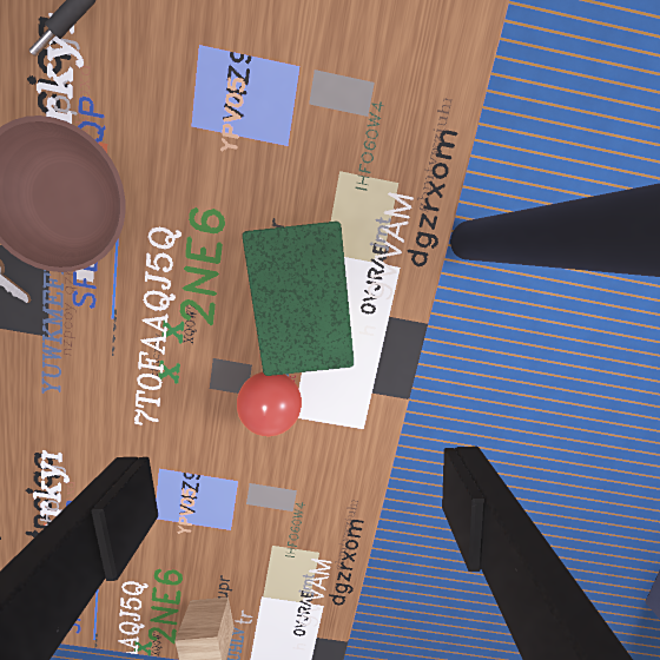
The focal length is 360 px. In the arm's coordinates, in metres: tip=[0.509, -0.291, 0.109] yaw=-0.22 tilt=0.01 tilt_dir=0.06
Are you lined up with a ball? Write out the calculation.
Ball: at (269, 404)
Spot straight below the gripper: (316, 335)
Offset right in the picture ≈ -0.030 m
Offset up in the picture ≈ -0.040 m
Picture right, in the arm's axes = (cos(yaw), sin(yaw)) = (cos(-0.22), sin(-0.22)) = (0.976, -0.218)
Picture up, in the arm's axes = (-sin(yaw), cos(yaw)) = (0.218, 0.976)
Move = offset right × picture right + offset up × picture up = -0.030 × (0.976, -0.218) + (-0.040) × (0.218, 0.976) = (-0.038, -0.033) m
New position = tip + move = (0.509, -0.291) + (-0.038, -0.033) = (0.471, -0.324) m
Length of the move = √((-0.038)² + (-0.033)²) = 0.050 m
Lined up (within 0.02 m)? 0.050 ≥ 0.02, so no
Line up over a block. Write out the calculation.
Block: at (205, 631)
Spot straight below the gripper: (316, 335)
Offset right in the picture ≈ -0.095 m
Offset up in the picture ≈ -0.229 m
Picture right, in the arm's axes = (cos(yaw), sin(yaw)) = (cos(-0.22), sin(-0.22)) = (0.976, -0.218)
Picture up, in the arm's axes = (-sin(yaw), cos(yaw)) = (0.218, 0.976)
Move = offset right × picture right + offset up × picture up = -0.095 × (0.976, -0.218) + (-0.229) × (0.218, 0.976) = (-0.143, -0.203) m
New position = tip + move = (0.509, -0.291) + (-0.143, -0.203) = (0.366, -0.494) m
Length of the move = √((-0.143)² + (-0.203)²) = 0.248 m
Lined up already (within 0.02 m)? 0.248 ≥ 0.02, so no
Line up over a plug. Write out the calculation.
Plug: at (61, 22)
Spot straight below the gripper: (316, 335)
Offset right in the picture ≈ -0.136 m
Offset up in the picture ≈ 0.182 m
Picture right, in the arm's axes = (cos(yaw), sin(yaw)) = (cos(-0.22), sin(-0.22)) = (0.976, -0.218)
Picture up, in the arm's axes = (-sin(yaw), cos(yaw)) = (0.218, 0.976)
Move = offset right × picture right + offset up × picture up = -0.136 × (0.976, -0.218) + 0.182 × (0.218, 0.976) = (-0.093, 0.207) m
New position = tip + move = (0.509, -0.291) + (-0.093, 0.207) = (0.416, -0.084) m
Length of the move = √((-0.093)² + 0.207²) = 0.227 m
Lined up already (within 0.02 m)? 0.227 ≥ 0.02, so no
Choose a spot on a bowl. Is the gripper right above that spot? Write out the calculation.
Bowl: at (57, 195)
Spot straight below the gripper: (316, 335)
Offset right in the picture ≈ -0.160 m
Offset up in the picture ≈ 0.091 m
Picture right, in the arm's axes = (cos(yaw), sin(yaw)) = (cos(-0.22), sin(-0.22)) = (0.976, -0.218)
Picture up, in the arm's axes = (-sin(yaw), cos(yaw)) = (0.218, 0.976)
Move = offset right × picture right + offset up × picture up = -0.160 × (0.976, -0.218) + 0.091 × (0.218, 0.976) = (-0.136, 0.124) m
New position = tip + move = (0.509, -0.291) + (-0.136, 0.124) = (0.373, -0.167) m
Length of the move = √((-0.136)² + 0.124²) = 0.184 m
Lined up (within 0.02 m)? 0.184 ≥ 0.02, so no
